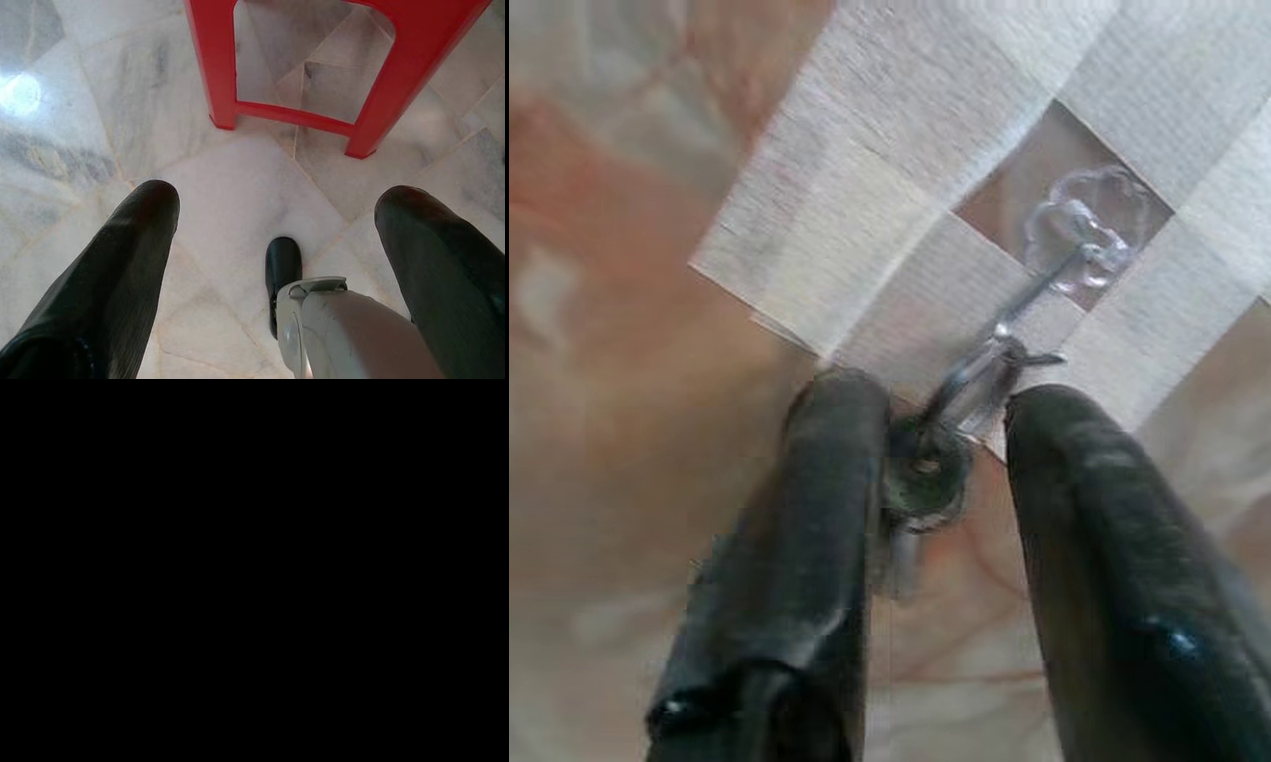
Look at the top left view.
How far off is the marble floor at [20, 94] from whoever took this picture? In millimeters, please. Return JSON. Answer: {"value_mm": 693}
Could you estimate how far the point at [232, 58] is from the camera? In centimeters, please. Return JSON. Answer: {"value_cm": 41.2}
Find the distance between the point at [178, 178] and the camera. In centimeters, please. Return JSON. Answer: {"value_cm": 65.3}
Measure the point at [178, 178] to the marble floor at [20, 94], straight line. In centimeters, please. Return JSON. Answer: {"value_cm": 40.6}
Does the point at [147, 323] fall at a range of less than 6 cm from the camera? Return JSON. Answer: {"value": false}
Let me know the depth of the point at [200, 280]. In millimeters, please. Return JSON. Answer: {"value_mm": 633}
